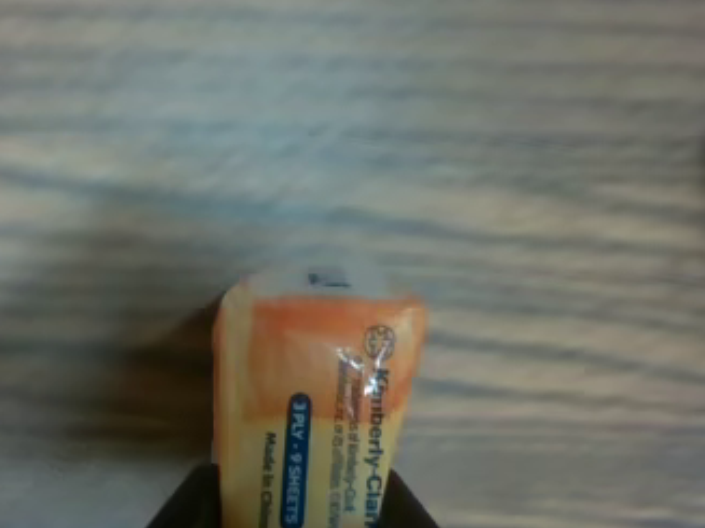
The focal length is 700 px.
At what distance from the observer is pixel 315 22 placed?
0.142 metres

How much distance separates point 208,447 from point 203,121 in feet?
0.209

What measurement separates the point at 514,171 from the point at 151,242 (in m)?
0.077

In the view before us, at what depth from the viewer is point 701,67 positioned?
165 mm

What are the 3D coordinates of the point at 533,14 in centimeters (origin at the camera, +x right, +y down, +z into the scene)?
(3.9, -5.5, 15.5)

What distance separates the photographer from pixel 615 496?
0.156 metres

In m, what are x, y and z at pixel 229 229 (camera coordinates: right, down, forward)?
(-0.024, -0.007, 0.137)

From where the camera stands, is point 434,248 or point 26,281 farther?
point 434,248

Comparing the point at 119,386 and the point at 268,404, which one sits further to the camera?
the point at 119,386

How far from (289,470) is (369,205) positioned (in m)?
0.077

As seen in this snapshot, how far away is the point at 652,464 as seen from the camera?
15.8cm

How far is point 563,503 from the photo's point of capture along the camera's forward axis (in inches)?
6.01

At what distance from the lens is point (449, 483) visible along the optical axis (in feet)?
0.480

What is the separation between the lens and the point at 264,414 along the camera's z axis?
0.076 meters

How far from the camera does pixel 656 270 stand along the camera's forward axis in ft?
0.526

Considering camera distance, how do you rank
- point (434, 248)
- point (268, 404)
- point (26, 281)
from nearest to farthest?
1. point (268, 404)
2. point (26, 281)
3. point (434, 248)

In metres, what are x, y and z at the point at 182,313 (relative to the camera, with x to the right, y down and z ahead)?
(-0.033, 0.010, 0.134)

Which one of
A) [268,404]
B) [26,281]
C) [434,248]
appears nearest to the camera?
[268,404]

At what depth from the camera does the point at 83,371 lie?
12.9cm

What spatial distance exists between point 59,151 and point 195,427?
59mm

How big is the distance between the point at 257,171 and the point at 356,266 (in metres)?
0.028

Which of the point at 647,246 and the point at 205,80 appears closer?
the point at 205,80

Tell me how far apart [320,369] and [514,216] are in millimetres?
88
